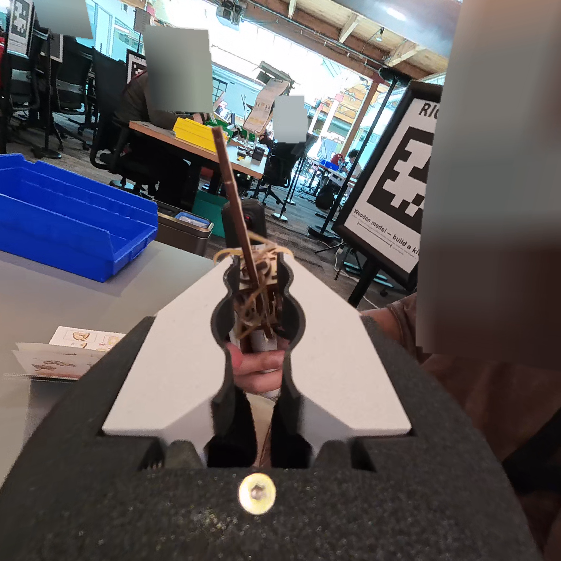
- The blue bin near (25, 211) is how far from the camera in meters?
= 0.4
- How much is the distance from the blue bin near (25, 211) to pixel (15, 1) in meters?
= 1.7
- If you measured from the camera, would pixel (15, 1) or the instruction booklet near (63, 356) be closer?
= instruction booklet near (63, 356)
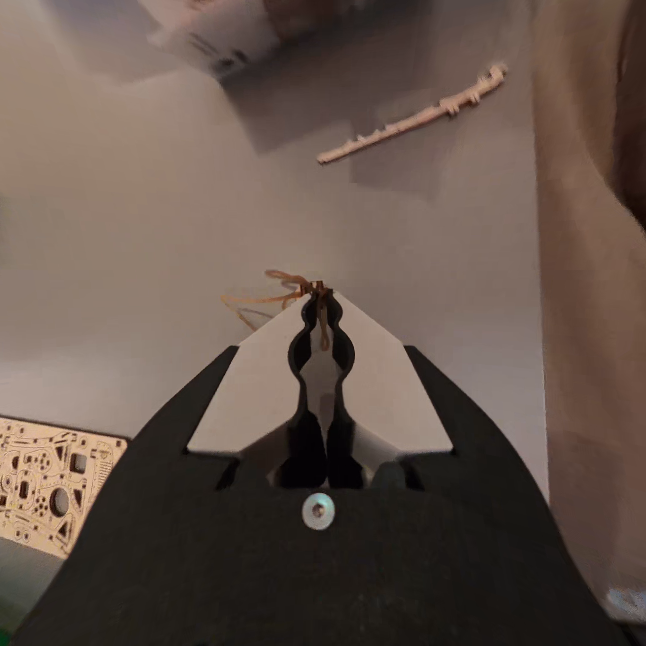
- The grey table near (140, 227) is how far from the camera in meters?
= 0.2
- How much is the distance from the brown sleeve near (594, 279) to the grey table near (140, 227) in meters?
= 0.3
- If you measured from the camera, would pixel (11, 17) or the brown sleeve near (594, 279) be closer?
= brown sleeve near (594, 279)
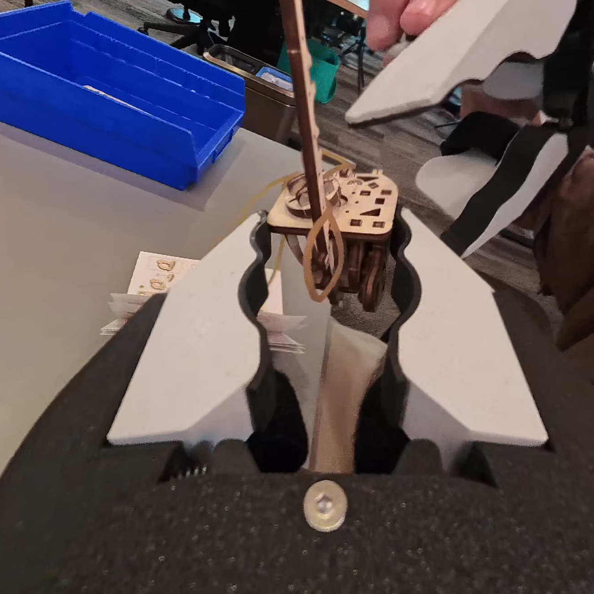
- The blue bin near (84, 94) is how far from the camera in meters?
= 0.4
- How much is the distance from the long wooden strip near (296, 61) to pixel (582, 266) in meters?
= 0.4
- If you measured from the camera, would the wooden model near (367, 203) or the long wooden strip near (296, 61) be closer?
= long wooden strip
